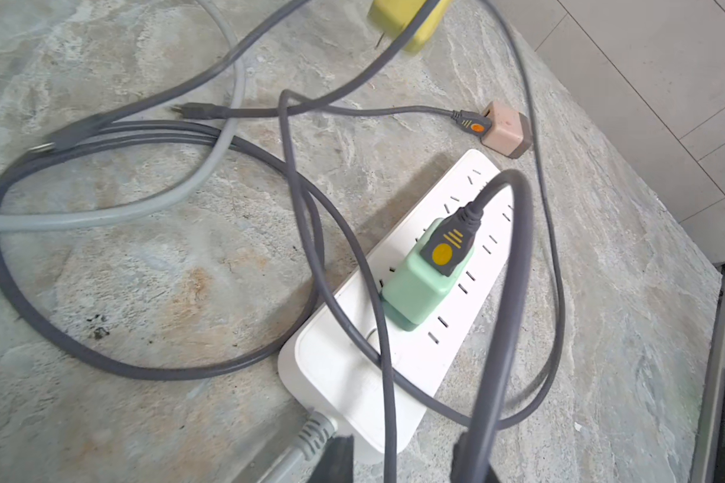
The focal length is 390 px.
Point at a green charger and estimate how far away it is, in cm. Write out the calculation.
Pixel: (404, 292)
Endpoints: (414, 246), (457, 279)
Apparent span = √((457 - 414)² + (279 - 246)²) = 54 px
Actual span ≈ 2.6 cm
Depth = focal length × actual span / apparent span = 390 × 2.6 / 54 = 18.8 cm
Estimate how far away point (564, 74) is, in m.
0.612
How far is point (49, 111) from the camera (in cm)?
20.3
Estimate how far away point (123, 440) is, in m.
0.158
